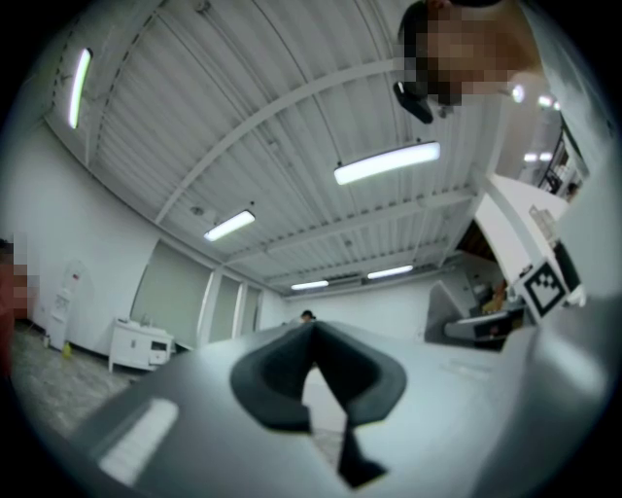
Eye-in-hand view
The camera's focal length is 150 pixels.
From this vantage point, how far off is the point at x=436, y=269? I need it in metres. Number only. 3.59
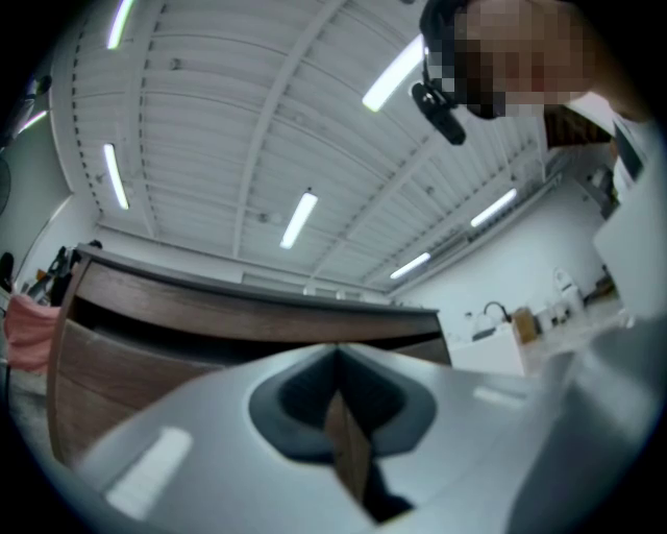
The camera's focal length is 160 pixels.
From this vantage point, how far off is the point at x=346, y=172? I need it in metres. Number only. 2.03
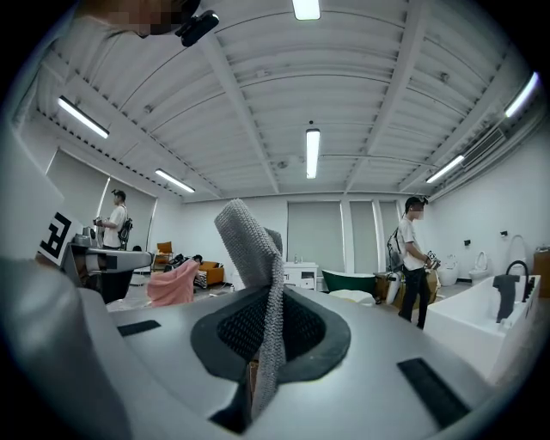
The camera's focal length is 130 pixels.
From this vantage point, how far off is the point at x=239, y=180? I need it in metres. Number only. 3.34
